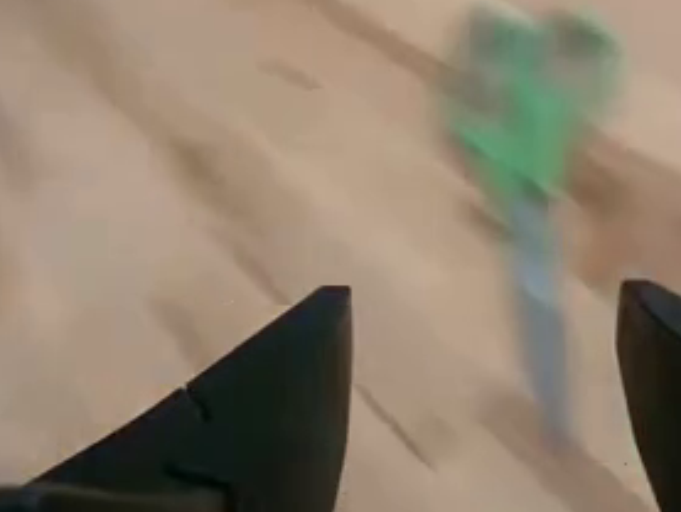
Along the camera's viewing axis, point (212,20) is 46.1 centimetres out.
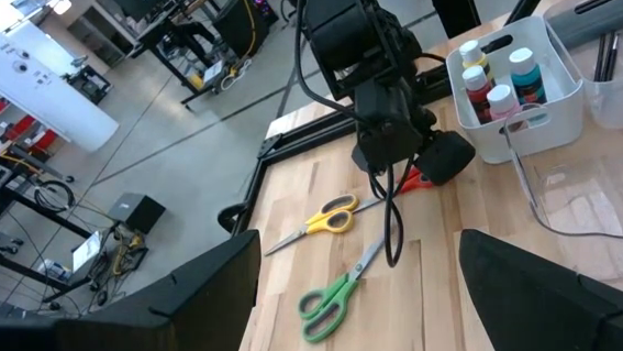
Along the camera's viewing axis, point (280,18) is 517.4 centimetres out.
